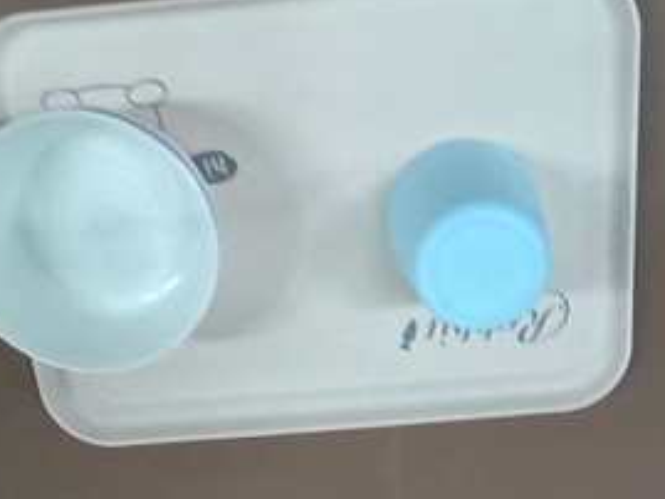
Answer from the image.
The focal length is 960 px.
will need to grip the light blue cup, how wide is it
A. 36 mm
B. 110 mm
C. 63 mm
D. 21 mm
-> C. 63 mm
